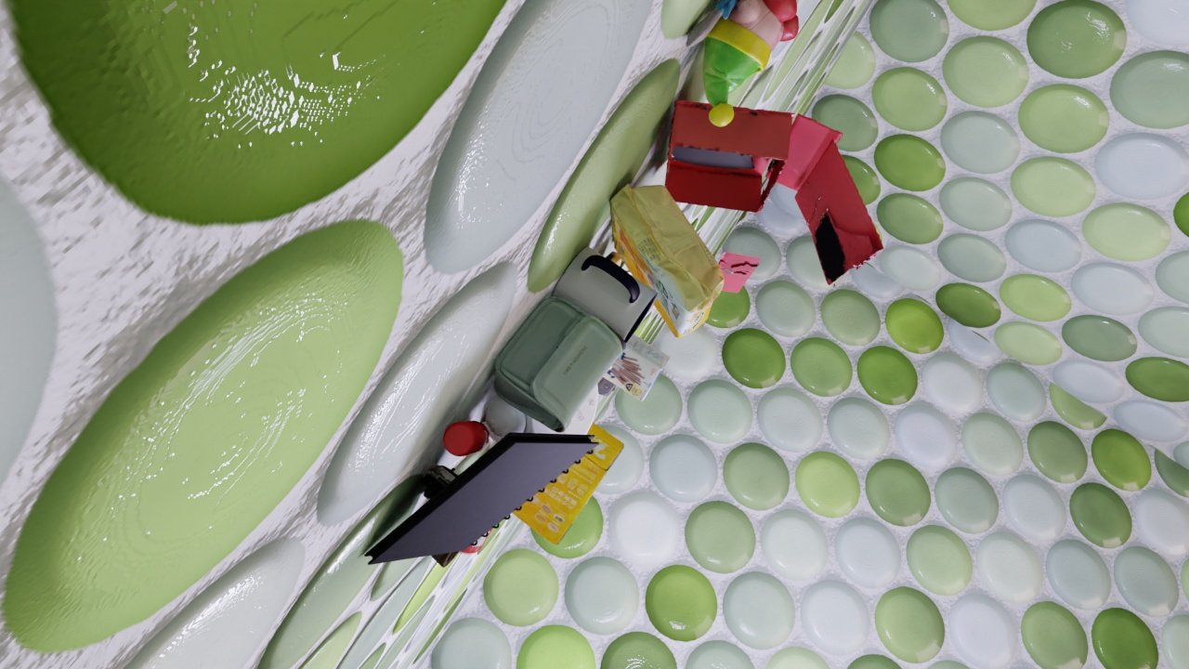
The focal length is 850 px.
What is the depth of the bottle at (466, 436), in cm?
94.2
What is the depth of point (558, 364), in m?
0.895
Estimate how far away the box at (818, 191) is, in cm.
99.4
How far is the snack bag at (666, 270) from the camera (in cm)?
101.8
